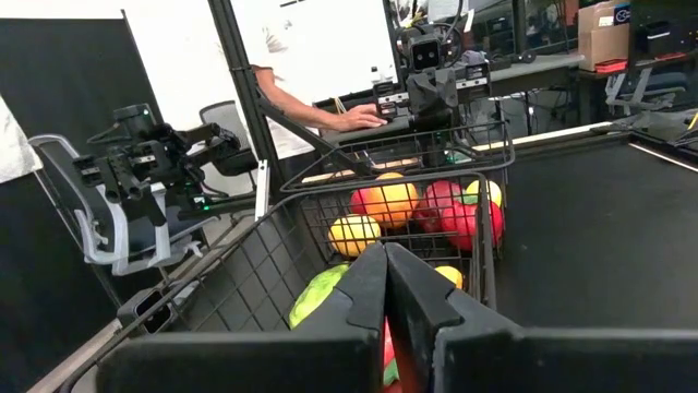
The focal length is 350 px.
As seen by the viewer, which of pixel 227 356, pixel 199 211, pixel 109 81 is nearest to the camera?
pixel 227 356

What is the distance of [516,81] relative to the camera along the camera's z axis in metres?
1.01

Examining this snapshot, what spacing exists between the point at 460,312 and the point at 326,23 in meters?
3.71

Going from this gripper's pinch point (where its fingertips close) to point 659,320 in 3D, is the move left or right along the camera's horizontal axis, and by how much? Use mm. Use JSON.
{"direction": "right", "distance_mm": 238}

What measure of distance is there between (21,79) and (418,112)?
6.789 ft

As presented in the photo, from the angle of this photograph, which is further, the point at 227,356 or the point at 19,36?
the point at 19,36

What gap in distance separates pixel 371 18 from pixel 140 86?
6.885 ft

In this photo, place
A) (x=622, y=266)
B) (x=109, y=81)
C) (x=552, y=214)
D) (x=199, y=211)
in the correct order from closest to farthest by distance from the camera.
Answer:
(x=622, y=266), (x=552, y=214), (x=199, y=211), (x=109, y=81)

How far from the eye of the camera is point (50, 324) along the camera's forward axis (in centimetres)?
181.0

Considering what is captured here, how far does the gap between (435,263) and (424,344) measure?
0.39 meters

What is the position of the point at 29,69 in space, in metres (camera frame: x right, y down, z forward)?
(-1.577, -0.622, 1.704)

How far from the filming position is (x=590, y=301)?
0.32 metres

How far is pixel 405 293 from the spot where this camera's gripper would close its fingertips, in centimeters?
3.0

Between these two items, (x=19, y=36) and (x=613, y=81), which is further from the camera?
(x=613, y=81)

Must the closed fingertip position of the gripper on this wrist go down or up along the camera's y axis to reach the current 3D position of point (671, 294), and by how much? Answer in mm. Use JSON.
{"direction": "down", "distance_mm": 66}

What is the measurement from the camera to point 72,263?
6.310ft

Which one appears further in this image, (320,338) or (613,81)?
(613,81)

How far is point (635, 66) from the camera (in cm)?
223.5

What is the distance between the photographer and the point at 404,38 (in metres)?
0.57

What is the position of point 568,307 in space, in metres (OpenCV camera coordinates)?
(0.197, 0.101, 0.324)

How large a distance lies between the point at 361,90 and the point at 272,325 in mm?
3341

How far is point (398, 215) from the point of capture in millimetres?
491

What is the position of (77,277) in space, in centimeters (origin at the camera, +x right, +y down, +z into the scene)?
(-153.4, 44.3, 194.0)

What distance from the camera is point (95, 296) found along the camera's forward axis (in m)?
2.02

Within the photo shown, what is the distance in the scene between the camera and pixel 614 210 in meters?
0.46

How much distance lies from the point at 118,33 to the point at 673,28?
336.7 cm

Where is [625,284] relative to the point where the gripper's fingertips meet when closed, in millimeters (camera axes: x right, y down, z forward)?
(247, 64, 224)
